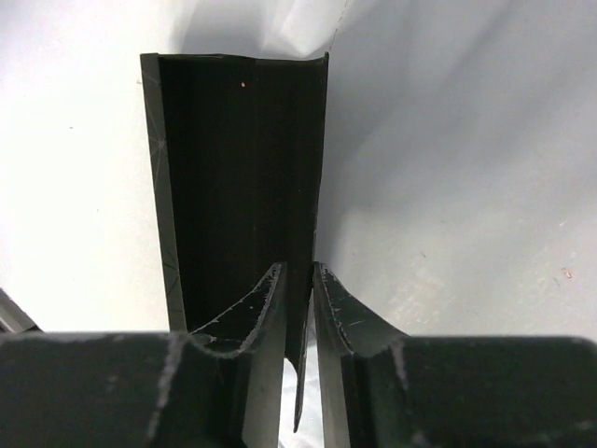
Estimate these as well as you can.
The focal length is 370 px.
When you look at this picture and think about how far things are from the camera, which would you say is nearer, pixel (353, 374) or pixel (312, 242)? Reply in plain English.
Comparing how far pixel (353, 374) and pixel (312, 242) are from the camera, the nearer is pixel (353, 374).
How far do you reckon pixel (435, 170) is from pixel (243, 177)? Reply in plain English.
Pixel (243, 177) lies at a distance from pixel (435, 170) of about 3.6 in.
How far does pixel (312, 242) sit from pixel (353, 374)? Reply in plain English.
A straight line from pixel (353, 374) to pixel (312, 242) would be 5.4 in long.
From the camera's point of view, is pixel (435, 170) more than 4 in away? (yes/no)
yes
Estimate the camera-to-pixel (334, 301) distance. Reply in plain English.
From where the picture was taken, pixel (334, 301) is about 3.9 in away.
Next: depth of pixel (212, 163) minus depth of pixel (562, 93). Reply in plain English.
The range offset of pixel (212, 163) beyond pixel (562, 93) is 2.1 in.
